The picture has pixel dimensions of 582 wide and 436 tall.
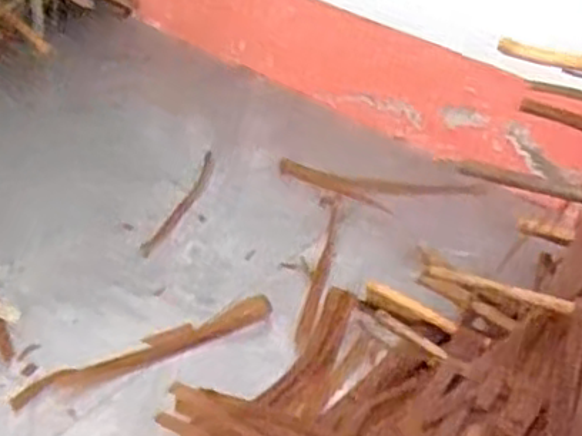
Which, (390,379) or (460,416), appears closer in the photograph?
(460,416)

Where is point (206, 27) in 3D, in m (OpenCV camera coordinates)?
(-0.156, -0.350, 1.556)

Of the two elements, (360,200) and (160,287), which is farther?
(360,200)

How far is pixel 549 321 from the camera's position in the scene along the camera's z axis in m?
0.904

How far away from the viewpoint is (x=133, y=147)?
1.292 meters

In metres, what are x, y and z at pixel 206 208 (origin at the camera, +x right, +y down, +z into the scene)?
(-0.121, -0.013, 1.204)

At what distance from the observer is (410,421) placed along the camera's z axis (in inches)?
33.48

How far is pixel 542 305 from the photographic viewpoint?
0.903 meters

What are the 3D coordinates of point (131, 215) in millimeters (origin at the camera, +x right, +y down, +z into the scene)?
(-221, -3, 1168)

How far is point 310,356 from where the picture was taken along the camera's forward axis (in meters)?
0.984

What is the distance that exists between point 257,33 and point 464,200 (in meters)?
0.510

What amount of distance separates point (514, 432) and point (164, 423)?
13.83 inches

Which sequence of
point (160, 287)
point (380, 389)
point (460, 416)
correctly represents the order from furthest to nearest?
point (160, 287), point (380, 389), point (460, 416)

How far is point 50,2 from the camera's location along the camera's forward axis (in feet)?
5.026

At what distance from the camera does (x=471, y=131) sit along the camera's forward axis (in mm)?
1258

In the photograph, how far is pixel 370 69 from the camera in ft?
4.572

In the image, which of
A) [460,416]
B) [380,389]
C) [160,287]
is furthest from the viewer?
[160,287]

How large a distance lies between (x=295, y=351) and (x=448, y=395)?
7.58 inches

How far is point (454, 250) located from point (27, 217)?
0.583m

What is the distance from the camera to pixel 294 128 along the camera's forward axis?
4.464 feet

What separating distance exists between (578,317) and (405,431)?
21.7 cm

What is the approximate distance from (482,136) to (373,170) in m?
0.166
